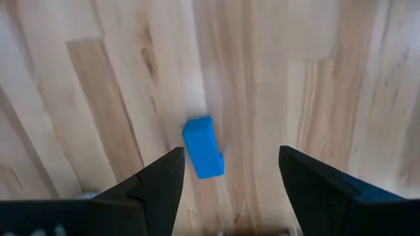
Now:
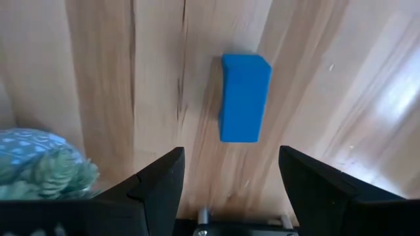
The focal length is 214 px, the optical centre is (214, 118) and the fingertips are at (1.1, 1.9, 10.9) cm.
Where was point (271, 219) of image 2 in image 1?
[280, 233]
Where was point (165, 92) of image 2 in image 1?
[159, 153]
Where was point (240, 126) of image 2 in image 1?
[207, 166]
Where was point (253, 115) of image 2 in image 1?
[212, 157]
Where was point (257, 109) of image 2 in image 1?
[213, 152]
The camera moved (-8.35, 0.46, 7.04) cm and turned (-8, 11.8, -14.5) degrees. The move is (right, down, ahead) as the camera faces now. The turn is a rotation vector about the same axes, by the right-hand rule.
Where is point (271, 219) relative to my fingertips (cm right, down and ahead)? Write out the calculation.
Match in image 1: (280, 233)
Lens distortion: small
Corrected for the turn = (280, 233) rotated by (8, -11.8, 14.5) degrees = (208, 201)
Shift in x = 208 - 271 = -63 px
Pixels from centre = 208 - 214 = -6 px
Depth = (focal length · move right - pixels from centre · move ahead) / shift = (214 · (-8.35) - (-6) · 7.04) / (-63) = (-1786.9 - (-42.24)) / (-63) = -1744.66 / (-63) = 27.7 cm
Right of the camera ≈ 7.5 cm
Down from the camera ≈ 13.3 cm
Offset = (right, down, depth) - fingertips = (7.5, 13.3, 27.7) - (1.1, 1.9, 10.9) = (6.4, 11.4, 16.8) cm
Between the fingers? no
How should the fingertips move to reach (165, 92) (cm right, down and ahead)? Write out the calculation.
Match in image 1: (159, 153)
Lens distortion: small
Corrected for the turn = (159, 153) rotated by (8, -11.8, 14.5) degrees = (106, 103)
Shift in x = 106 - 165 = -59 px
Pixels from centre = 106 - 214 = -108 px
Depth = (focal length · move right - pixels from centre · move ahead) / shift = (214 · (-8.35) - (-108) · 7.04) / (-59) = (-1786.9 - (-760.32)) / (-59) = -1026.58 / (-59) = 17.4 cm
Right of the camera = (x - centre x) · depth / focal length = (165 - 214) · 17.4 / 214 = -4.0 cm
Down from the camera = (y - centre y) · depth / focal length = (92 - 118) · 17.4 / 214 = -2.1 cm
Offset = (right, down, depth) - fingertips = (-4.0, -2.1, 17.4) - (1.1, 1.9, 10.9) = (-5.1, -4.0, 6.5) cm
Between the fingers? no
